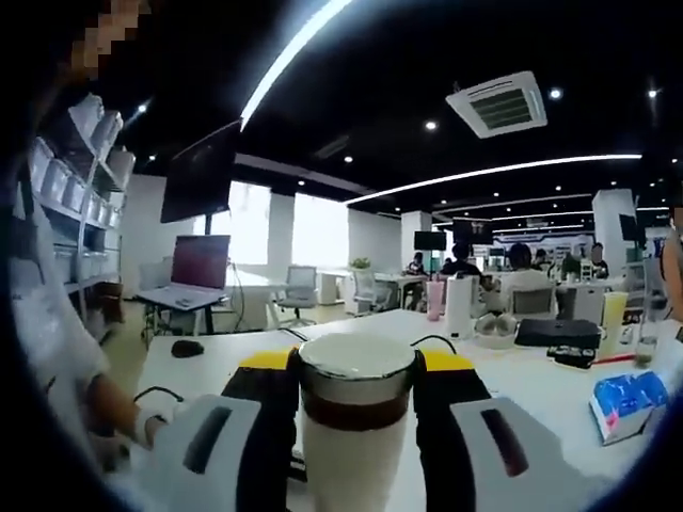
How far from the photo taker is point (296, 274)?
3.17m

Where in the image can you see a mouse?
[186, 348]

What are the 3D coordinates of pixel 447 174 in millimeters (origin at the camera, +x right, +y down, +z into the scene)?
(1812, -1436, 3896)

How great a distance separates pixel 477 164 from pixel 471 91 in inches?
87.38

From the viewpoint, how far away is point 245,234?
4160 mm

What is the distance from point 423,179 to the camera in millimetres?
4335

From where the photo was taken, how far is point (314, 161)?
13.167ft

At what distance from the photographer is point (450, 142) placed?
295.9 centimetres

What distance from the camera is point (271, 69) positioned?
1.41 metres

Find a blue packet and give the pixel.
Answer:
(624,401)

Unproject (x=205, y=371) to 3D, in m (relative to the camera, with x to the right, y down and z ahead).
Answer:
(-0.330, 0.275, 0.370)

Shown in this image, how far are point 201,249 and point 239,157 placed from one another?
3208 mm

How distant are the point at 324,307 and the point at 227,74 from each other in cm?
402.5

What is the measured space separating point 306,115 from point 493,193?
172.20 inches

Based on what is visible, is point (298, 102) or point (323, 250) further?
point (323, 250)

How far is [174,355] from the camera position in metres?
0.39

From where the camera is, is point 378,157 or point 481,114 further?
point 378,157

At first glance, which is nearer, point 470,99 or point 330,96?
point 470,99

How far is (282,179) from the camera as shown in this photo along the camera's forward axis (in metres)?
4.72

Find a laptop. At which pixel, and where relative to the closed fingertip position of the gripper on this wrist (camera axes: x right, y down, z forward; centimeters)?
(200, 273), offset (-63.6, 4.4, 63.8)
